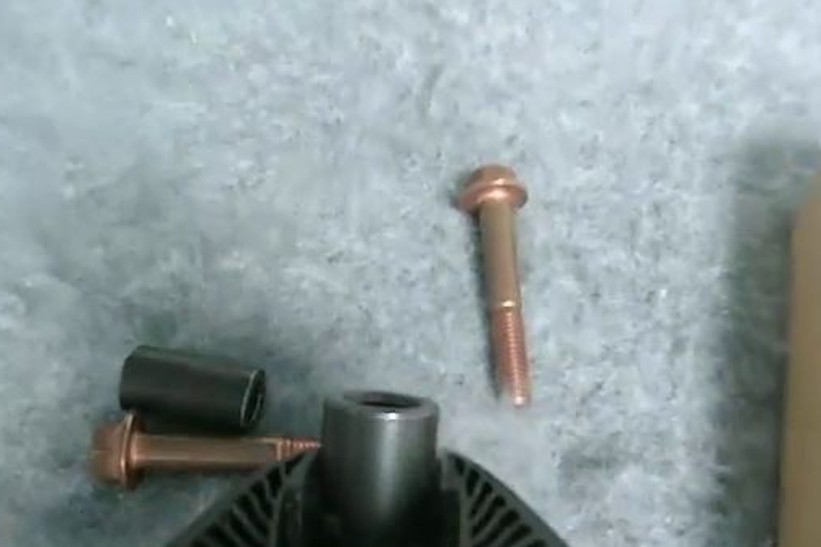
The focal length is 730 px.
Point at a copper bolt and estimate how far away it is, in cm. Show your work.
Pixel: (494, 191)
Opposite edges: (492, 165), (495, 366)
Size in the image = sqrt((495 - 492)**2 + (366 - 165)**2) = 201 px
Physical size ~ 6.0 cm
Distance = focal length * physical size / size in the image = 730 * 6.0 / 201 = 21.8 cm
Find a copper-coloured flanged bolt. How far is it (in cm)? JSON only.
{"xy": [125, 452], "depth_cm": 17.3}
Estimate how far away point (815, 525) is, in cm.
16.8
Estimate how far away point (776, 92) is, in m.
0.256
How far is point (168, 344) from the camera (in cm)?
20.1
